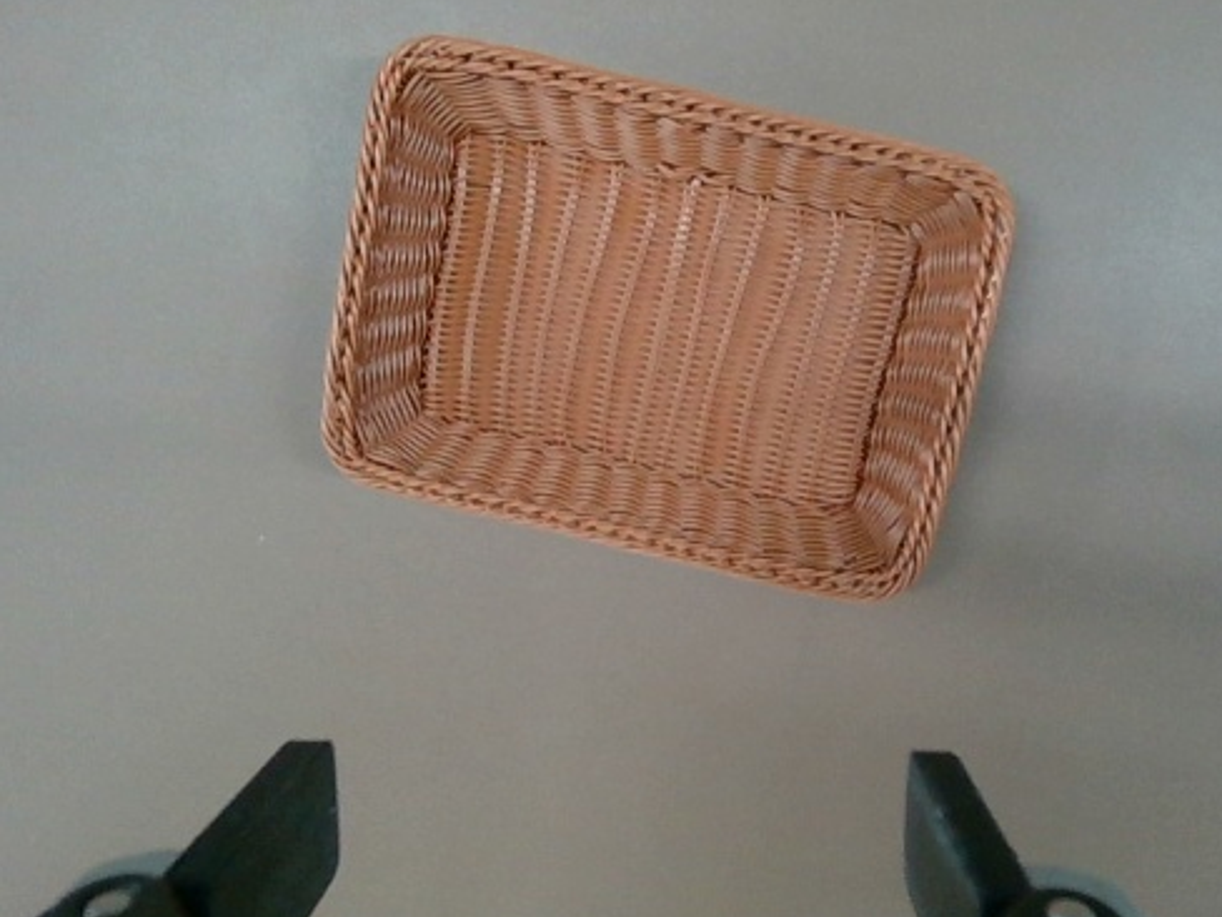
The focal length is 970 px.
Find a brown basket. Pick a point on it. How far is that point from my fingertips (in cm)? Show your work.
Where the fingertips would meet: at (623, 803), depth ≈ 16.4 cm
Brown basket: at (657, 319), depth ≈ 57.5 cm
Ahead = object depth - fingertip depth = 57.5 - 16.4 = 41.1 cm
Right of the fingertips ≈ -0.6 cm
Down from the fingertips ≈ -13.2 cm
Distance = sqrt(ahead^2 + right^2 + down^2) = sqrt(41.1^2 + (-0.6)^2 + (-13.2)^2) = 43.2 cm
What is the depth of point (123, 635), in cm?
62.5
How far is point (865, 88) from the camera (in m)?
0.553
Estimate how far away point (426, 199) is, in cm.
55.4
